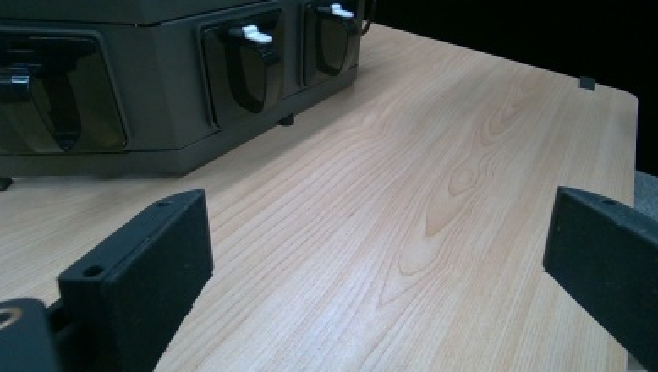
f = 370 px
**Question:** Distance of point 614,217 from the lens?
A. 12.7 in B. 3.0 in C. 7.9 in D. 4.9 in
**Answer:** B

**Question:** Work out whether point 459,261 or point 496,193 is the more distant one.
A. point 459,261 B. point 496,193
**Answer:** B

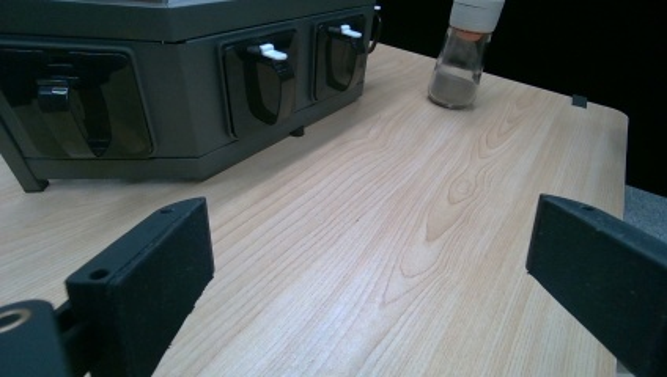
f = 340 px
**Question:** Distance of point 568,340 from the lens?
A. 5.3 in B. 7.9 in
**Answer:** B

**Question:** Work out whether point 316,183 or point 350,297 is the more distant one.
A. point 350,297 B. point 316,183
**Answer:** B

